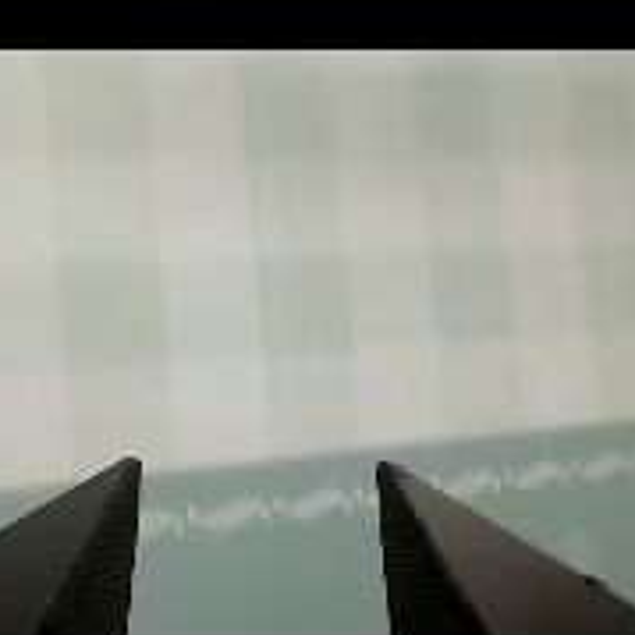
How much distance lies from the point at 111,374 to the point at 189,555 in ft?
0.242

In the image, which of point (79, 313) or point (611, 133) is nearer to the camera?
point (79, 313)

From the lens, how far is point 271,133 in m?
0.352

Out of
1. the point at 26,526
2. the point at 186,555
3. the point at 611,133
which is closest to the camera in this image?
the point at 26,526

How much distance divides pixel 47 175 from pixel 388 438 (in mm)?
169

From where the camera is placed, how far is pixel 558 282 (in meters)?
0.391

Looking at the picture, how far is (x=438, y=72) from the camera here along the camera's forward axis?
38.5 cm

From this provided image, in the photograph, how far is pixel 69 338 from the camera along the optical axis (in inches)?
12.22

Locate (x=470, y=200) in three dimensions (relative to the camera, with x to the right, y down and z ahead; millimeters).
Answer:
(67, -51, 381)

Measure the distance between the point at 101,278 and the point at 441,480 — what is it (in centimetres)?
16.1

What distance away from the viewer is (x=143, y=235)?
0.327m

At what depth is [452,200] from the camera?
0.377 metres

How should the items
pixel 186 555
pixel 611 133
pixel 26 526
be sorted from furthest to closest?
1. pixel 611 133
2. pixel 186 555
3. pixel 26 526

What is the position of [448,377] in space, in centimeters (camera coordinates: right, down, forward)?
(5.5, 2.6, 36.3)

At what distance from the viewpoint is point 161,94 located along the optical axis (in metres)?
0.338

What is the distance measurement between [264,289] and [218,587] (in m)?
0.117

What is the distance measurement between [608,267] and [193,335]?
0.651ft

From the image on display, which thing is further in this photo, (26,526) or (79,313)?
(79,313)

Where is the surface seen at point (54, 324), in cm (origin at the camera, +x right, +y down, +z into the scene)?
(-9.6, 0.3, 30.9)

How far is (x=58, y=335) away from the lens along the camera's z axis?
309 mm

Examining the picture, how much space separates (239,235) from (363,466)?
0.345ft

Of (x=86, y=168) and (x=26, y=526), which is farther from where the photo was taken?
(x=86, y=168)

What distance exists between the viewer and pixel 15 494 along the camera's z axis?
0.967 ft
